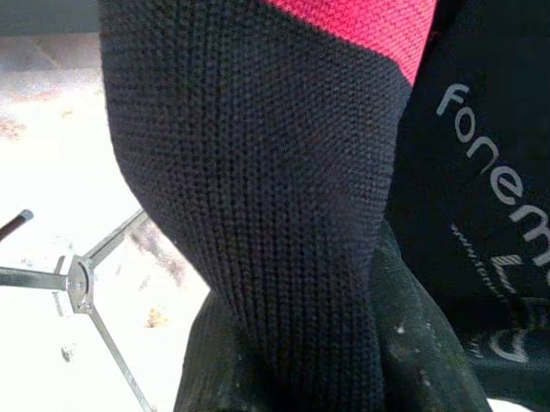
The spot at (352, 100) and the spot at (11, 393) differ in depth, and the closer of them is the spot at (352, 100).
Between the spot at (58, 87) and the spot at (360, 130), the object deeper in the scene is the spot at (58, 87).
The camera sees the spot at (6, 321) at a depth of 0.806 m.
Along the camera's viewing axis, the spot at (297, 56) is 0.058 m out.
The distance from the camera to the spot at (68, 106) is 0.994 m.
